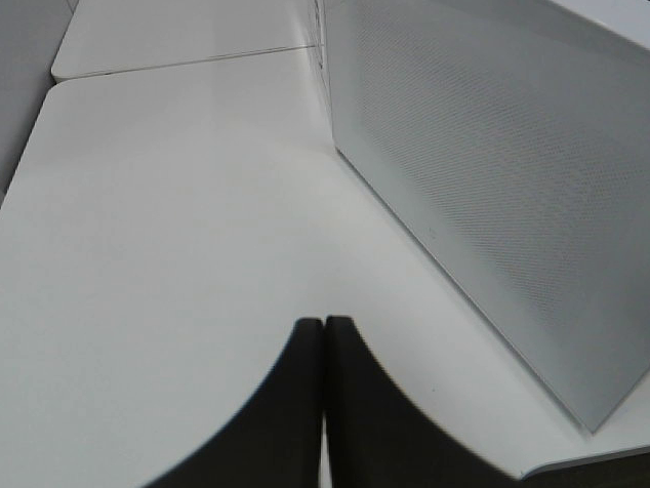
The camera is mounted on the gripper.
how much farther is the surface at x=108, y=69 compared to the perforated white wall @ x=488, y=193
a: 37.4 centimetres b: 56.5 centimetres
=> a
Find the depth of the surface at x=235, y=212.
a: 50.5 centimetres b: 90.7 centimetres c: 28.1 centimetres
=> a
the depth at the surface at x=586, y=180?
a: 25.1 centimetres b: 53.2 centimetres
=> a
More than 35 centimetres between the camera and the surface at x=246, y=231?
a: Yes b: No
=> a
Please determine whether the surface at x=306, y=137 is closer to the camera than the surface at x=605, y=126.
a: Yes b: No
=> b
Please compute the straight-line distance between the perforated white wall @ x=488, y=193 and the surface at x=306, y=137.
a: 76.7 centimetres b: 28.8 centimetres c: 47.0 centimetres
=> b
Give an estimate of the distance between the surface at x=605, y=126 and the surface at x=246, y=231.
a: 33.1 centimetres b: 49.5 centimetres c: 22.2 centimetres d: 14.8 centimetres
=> a
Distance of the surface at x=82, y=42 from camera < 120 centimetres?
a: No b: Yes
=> b
